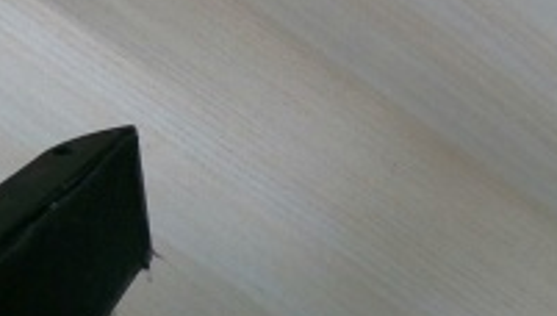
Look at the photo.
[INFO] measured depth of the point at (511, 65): 18 cm
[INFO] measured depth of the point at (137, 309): 22 cm
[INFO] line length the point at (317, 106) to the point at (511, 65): 6 cm
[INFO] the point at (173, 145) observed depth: 21 cm
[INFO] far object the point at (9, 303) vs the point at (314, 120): the point at (314, 120)
